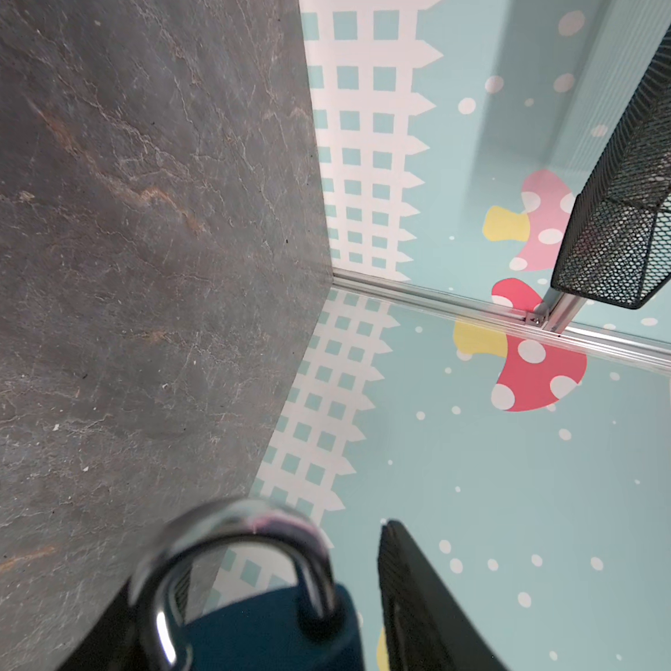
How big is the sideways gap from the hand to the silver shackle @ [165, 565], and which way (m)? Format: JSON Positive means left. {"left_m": 0.020}
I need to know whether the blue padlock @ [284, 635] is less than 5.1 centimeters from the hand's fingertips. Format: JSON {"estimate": true}
